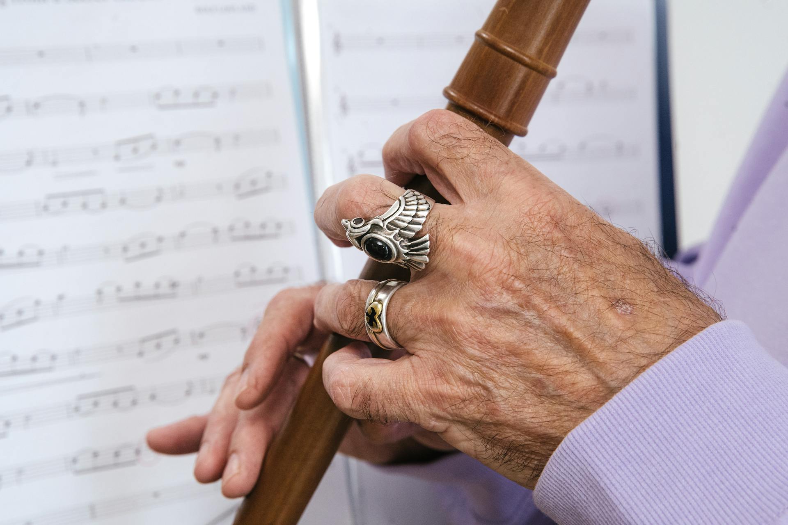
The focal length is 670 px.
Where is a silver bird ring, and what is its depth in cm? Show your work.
Position in the image: (394, 233)
Opposite edges: (351, 243), (425, 220)
Size in pixels = sqrt((425 - 351)**2 + (243 - 220)**2) = 77 px
Actual size ~ 2.5 cm
Depth = focal length * actual size / size in pixels = 670 * 2.5 / 77 = 21.8 cm
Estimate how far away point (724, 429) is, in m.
0.202
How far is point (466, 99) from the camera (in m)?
0.238
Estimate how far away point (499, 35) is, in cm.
23.0
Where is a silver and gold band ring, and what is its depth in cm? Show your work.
Position in the image: (380, 313)
Opposite edges: (378, 345), (383, 281)
Size in pixels = sqrt((383 - 378)**2 + (345 - 281)**2) = 64 px
Actual size ~ 2.3 cm
Depth = focal length * actual size / size in pixels = 670 * 2.3 / 64 = 24.1 cm
